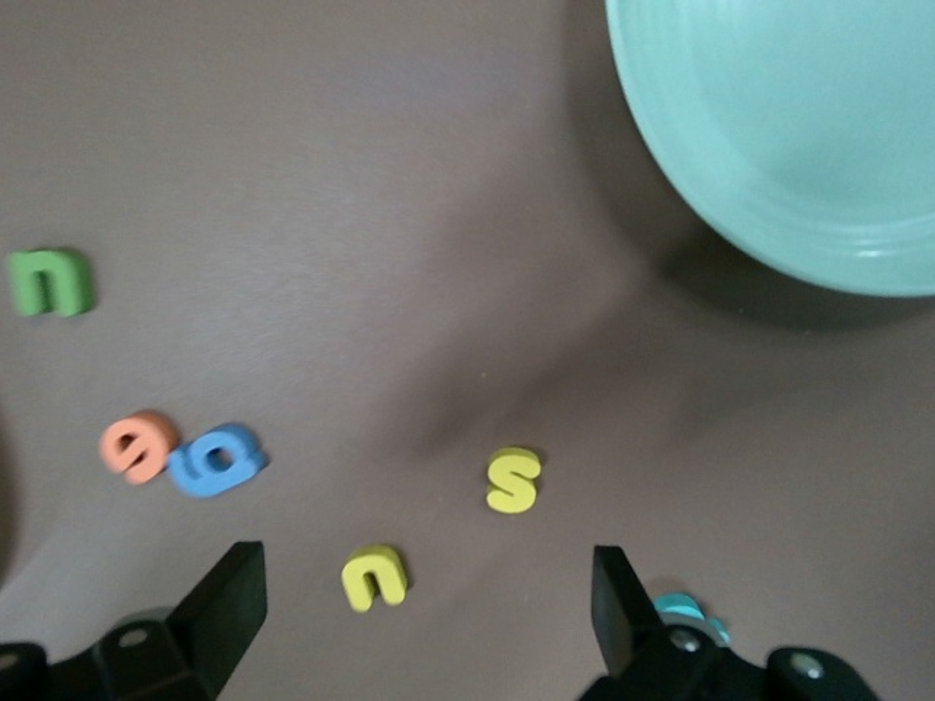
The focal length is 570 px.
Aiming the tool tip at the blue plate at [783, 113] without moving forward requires 116 millimeters right and 137 millimeters up.
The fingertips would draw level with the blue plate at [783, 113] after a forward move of 40 millimeters.
